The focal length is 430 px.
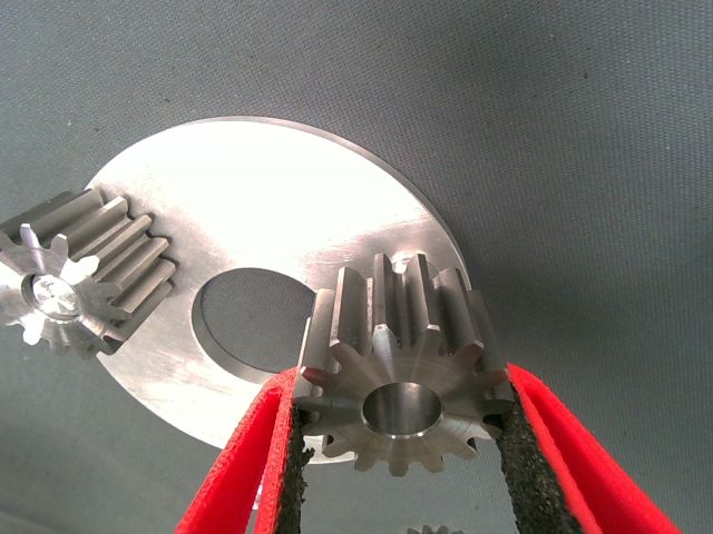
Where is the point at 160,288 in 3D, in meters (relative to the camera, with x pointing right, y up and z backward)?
(-0.062, -0.004, -0.134)

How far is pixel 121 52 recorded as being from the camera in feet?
0.371

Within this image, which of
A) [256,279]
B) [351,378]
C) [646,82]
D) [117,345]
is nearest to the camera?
[351,378]

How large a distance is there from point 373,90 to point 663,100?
71mm

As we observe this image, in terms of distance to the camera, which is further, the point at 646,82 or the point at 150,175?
the point at 150,175

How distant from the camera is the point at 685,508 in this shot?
0.176 metres

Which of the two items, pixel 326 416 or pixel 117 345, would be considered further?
pixel 117 345

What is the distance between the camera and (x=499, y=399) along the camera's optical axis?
8.0 cm

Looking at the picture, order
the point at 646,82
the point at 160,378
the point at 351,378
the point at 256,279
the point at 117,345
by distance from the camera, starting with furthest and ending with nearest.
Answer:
the point at 160,378, the point at 256,279, the point at 117,345, the point at 646,82, the point at 351,378

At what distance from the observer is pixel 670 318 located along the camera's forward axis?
133 millimetres

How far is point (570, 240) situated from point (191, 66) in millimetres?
116

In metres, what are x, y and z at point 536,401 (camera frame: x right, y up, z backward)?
(0.033, -0.023, -0.079)

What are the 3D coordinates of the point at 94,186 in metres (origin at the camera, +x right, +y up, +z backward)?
(-0.079, 0.027, -0.127)

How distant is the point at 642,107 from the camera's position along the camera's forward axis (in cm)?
10.4

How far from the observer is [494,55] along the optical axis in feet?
0.336

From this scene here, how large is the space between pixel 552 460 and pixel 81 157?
5.76 inches

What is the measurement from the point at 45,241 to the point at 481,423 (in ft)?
0.371

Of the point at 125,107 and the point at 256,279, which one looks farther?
the point at 256,279

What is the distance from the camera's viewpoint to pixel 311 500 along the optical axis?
0.204 meters

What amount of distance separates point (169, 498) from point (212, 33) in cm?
21.8

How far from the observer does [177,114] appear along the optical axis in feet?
0.389

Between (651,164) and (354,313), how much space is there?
0.089 m

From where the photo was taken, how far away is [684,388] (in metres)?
0.145
